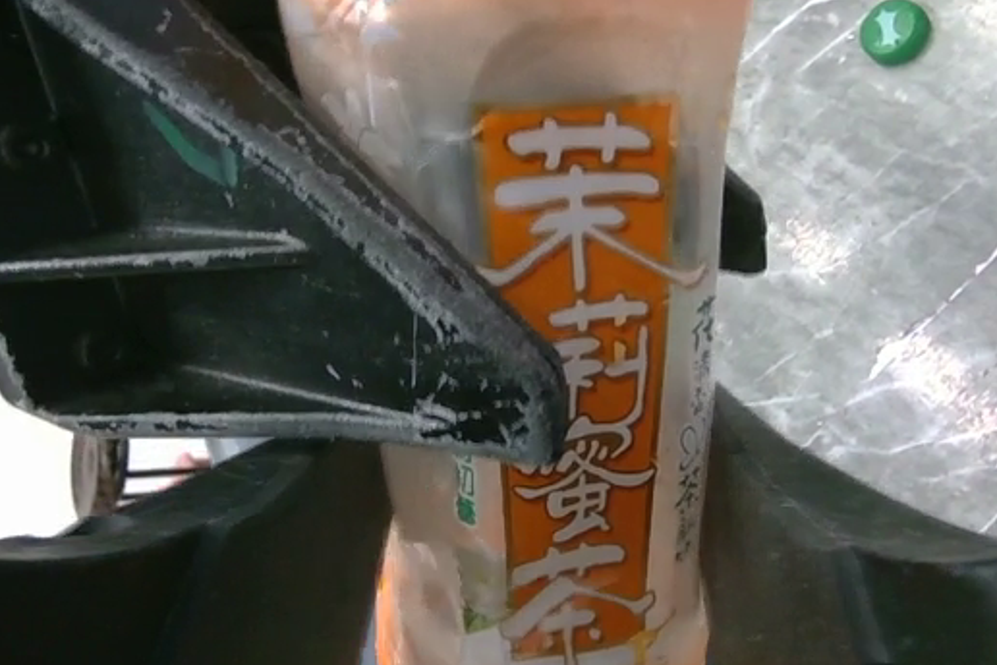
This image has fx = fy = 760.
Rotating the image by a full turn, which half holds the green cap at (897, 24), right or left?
right
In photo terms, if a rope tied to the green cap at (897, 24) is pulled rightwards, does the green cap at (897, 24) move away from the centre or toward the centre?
away from the centre
